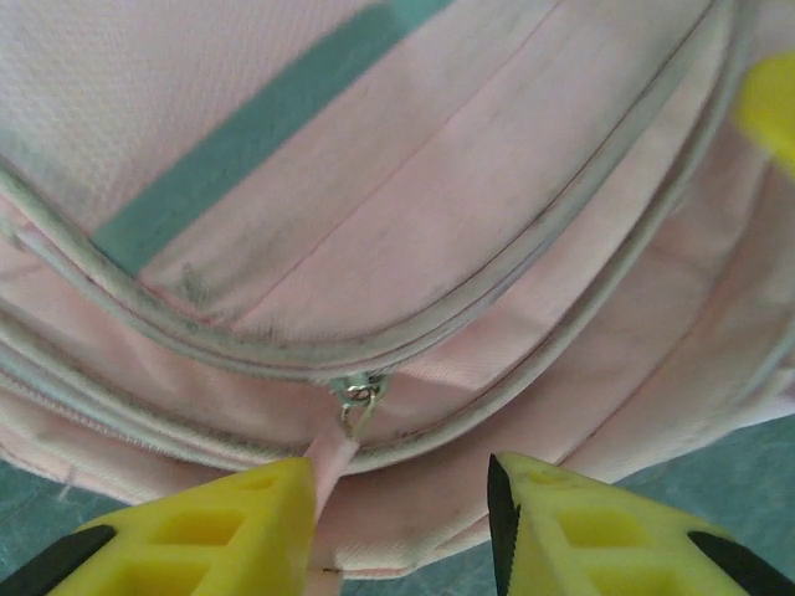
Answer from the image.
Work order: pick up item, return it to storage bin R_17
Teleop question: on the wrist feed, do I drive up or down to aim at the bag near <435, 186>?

up

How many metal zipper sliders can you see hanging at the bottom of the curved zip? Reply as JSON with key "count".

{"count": 1}

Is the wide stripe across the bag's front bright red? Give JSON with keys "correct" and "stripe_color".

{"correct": false, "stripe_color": "green"}

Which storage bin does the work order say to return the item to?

The work order says to return it to bin R_17.

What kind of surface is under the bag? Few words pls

dark greenish, smooth-looking surface

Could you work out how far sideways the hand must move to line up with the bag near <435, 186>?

right 0.8 cm

